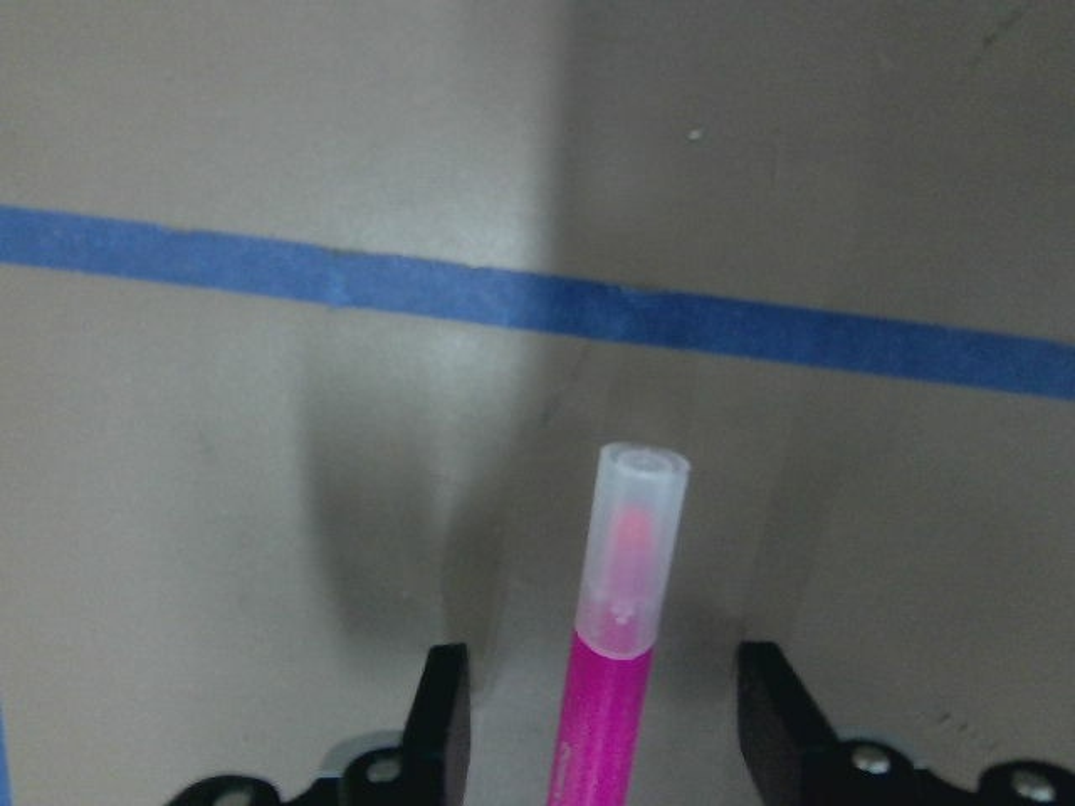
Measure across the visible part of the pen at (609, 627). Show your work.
Physical size ≈ 1.5 cm
Endpoints: (574, 621), (655, 635)
Apparent size = √((655 - 574)² + (635 - 621)²) = 82 px
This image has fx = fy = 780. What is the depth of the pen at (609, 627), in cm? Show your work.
Depth = focal length × physical size / apparent size = 780 × 1.5 / 82 = 14.3 cm
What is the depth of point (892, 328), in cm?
13.4
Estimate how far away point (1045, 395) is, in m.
0.137
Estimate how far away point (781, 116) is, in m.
0.124
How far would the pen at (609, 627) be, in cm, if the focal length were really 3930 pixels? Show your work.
Depth = focal length × physical size / apparent size = 3930 × 1.5 / 82 = 71.9 cm
